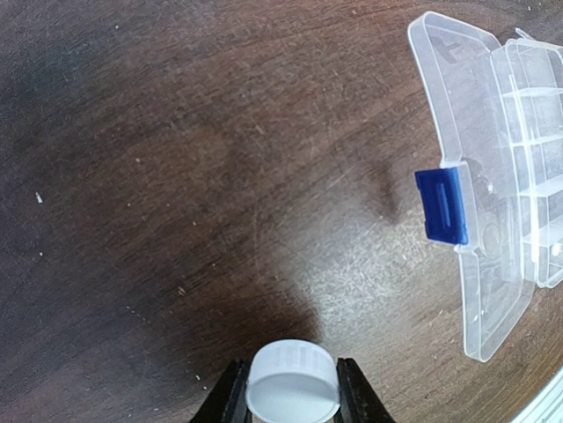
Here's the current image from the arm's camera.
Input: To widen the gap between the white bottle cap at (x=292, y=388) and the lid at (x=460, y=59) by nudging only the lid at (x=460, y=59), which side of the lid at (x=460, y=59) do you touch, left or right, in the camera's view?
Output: left
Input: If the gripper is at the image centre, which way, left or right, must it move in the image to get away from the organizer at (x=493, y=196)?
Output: left
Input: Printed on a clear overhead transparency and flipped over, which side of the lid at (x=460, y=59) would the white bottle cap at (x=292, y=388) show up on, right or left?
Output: right
